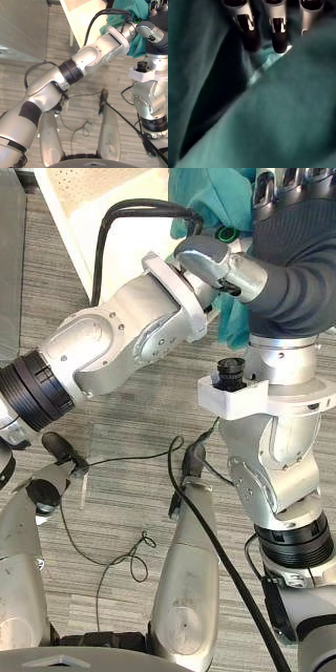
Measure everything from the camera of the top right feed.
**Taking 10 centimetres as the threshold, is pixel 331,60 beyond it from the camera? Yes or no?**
No

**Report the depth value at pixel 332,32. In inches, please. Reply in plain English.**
In camera coordinates, pixel 332,32 has a depth of 2.2 inches.

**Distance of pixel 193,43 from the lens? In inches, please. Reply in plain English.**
Measured from the camera, pixel 193,43 is 2.7 inches away.

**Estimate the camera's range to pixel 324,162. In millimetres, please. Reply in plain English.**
From where the picture was taken, pixel 324,162 is about 48 millimetres away.

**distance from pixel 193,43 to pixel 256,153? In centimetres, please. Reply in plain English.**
The 3D distance between pixel 193,43 and pixel 256,153 comes to 4.2 centimetres.

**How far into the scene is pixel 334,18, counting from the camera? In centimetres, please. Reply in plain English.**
The camera is separated from pixel 334,18 by 5.9 centimetres.

